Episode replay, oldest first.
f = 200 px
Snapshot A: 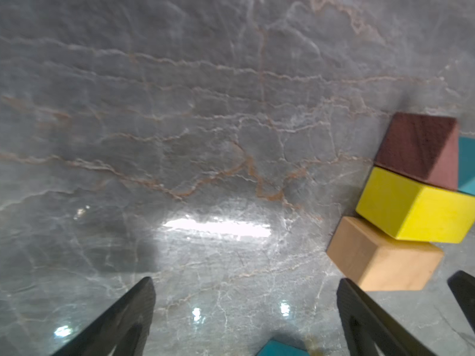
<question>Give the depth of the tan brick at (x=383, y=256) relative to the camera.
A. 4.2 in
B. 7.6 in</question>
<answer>A</answer>
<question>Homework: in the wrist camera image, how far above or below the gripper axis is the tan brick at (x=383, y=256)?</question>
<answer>0.2 in up</answer>
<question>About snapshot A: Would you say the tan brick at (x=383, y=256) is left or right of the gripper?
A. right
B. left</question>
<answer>A</answer>
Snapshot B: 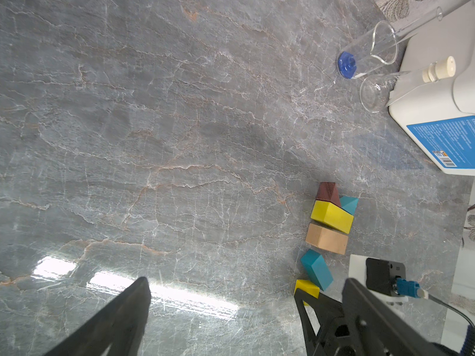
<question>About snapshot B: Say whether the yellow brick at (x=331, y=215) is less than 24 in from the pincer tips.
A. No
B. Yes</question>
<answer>B</answer>
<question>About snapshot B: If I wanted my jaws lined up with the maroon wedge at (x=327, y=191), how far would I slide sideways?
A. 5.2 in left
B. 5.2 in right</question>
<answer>B</answer>
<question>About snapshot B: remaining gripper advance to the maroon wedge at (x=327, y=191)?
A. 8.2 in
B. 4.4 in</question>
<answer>A</answer>
